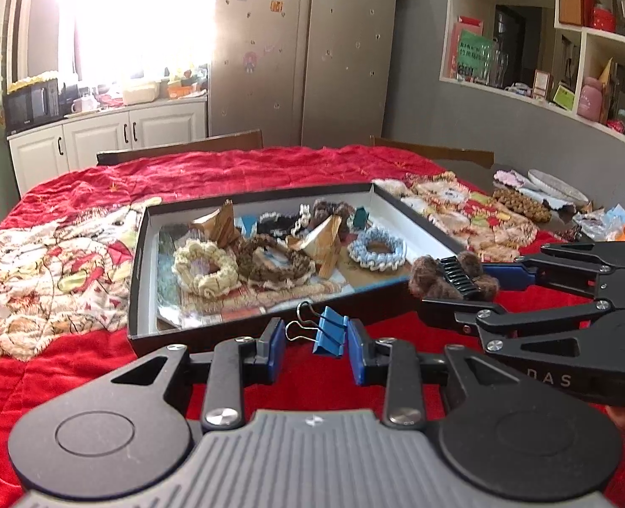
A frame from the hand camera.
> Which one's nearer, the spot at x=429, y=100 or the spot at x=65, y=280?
The spot at x=65, y=280
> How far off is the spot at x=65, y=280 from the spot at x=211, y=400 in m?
0.325 m
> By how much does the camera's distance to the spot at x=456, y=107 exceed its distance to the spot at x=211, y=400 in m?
1.113 m
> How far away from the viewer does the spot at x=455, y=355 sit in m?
0.088 m
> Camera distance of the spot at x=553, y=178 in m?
0.755 m
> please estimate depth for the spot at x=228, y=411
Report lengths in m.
0.064 m
